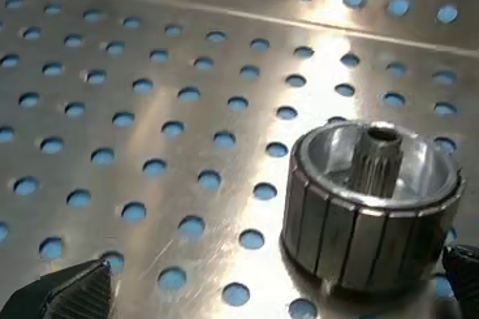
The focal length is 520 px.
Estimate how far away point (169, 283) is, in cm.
11.8
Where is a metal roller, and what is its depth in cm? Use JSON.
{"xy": [374, 195], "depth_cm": 10.4}
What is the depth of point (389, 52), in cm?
17.4
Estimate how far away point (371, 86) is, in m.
0.164
